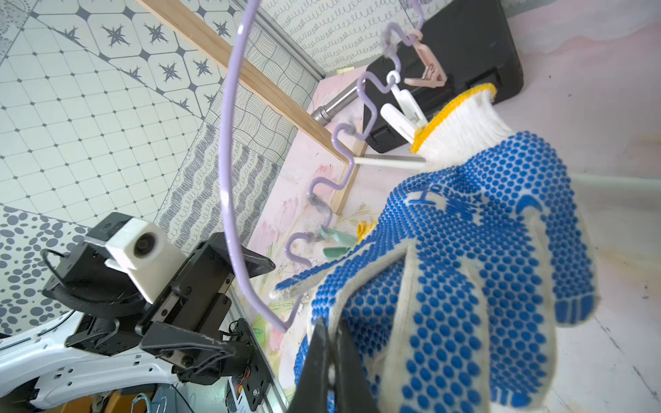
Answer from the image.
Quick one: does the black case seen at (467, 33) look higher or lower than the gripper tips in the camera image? Higher.
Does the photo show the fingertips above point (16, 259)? No.
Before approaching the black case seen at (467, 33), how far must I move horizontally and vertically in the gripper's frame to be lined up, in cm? Right: 19.7 cm, up: 14.2 cm.
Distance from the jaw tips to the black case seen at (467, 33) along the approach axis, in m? 0.337 m.
